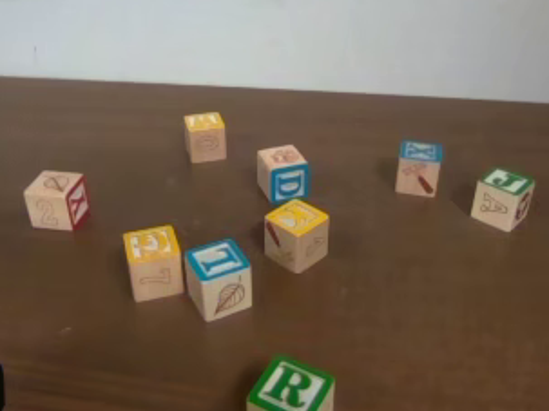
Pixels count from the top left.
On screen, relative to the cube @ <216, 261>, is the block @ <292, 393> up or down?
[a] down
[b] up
a
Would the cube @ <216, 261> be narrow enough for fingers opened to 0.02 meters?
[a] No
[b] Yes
a
